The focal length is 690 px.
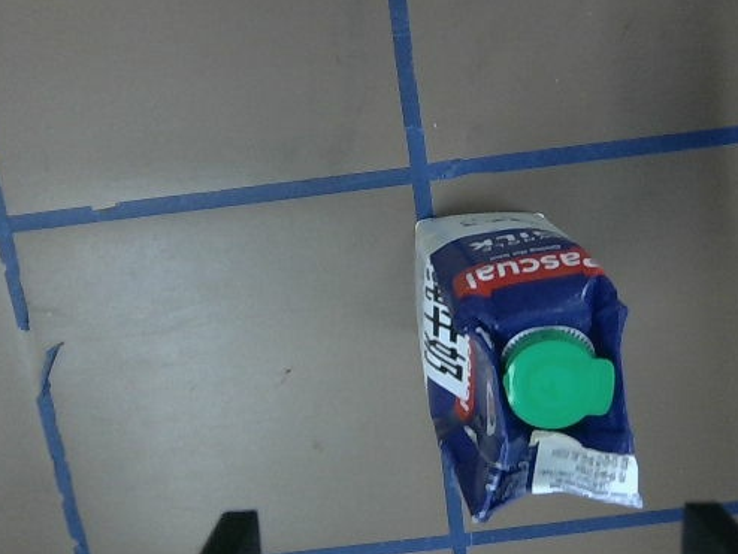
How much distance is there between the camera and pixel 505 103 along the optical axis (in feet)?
1.258

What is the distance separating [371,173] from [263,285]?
9.2cm

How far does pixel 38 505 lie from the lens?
1.512ft

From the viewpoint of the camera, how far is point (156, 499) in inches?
17.96

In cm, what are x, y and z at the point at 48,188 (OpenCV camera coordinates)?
(-18.2, -5.0, 40.9)

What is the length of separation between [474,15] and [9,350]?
1.105 feet

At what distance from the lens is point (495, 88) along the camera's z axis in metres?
0.382

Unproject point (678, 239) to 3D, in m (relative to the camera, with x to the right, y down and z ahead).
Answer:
(0.182, -0.022, 0.397)

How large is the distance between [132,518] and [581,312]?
0.353 metres

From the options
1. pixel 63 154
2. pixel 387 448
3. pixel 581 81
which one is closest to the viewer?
pixel 581 81

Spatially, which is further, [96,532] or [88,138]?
[96,532]

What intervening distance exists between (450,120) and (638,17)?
4.57 inches

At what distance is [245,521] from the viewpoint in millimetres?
141

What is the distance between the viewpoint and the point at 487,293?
23.4 cm

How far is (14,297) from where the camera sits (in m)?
0.427

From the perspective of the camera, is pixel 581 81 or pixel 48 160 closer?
pixel 581 81

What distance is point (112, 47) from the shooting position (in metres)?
0.387

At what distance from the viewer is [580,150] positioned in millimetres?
388

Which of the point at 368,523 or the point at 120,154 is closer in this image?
the point at 120,154

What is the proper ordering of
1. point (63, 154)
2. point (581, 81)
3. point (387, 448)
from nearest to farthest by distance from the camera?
point (581, 81)
point (63, 154)
point (387, 448)

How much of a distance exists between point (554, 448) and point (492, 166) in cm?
20.3

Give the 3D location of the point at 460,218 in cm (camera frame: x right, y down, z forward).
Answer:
(4.7, -3.0, 35.7)

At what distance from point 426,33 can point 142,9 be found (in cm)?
15.4
